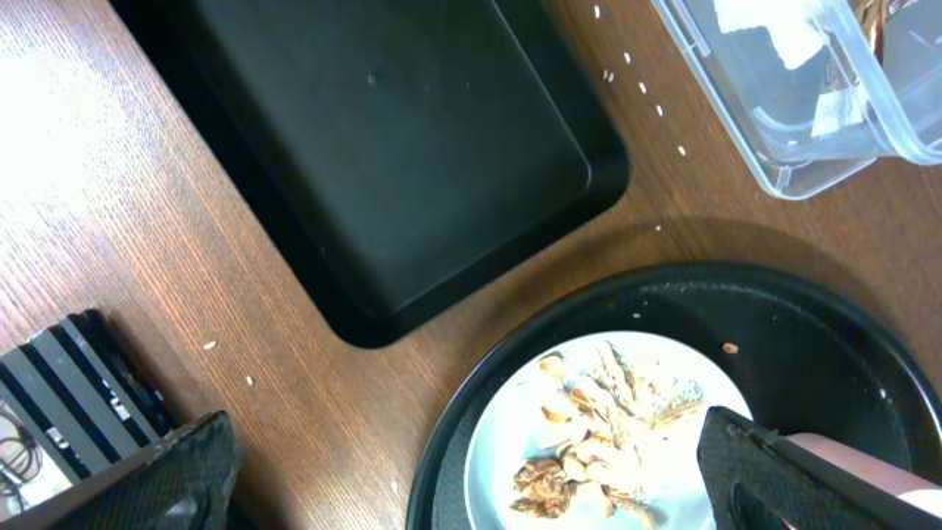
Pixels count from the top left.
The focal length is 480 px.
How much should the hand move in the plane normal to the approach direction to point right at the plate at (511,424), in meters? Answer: It's 0.025 meters right and 0.149 meters down.
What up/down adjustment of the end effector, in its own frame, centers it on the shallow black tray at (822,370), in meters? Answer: The gripper should go 0.129 meters down.
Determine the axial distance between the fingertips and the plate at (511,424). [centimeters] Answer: Still 15.5 centimeters.
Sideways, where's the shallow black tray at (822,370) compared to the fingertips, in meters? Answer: Around 0.234 meters right.
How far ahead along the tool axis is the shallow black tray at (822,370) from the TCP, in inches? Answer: Something like 7.2 inches.
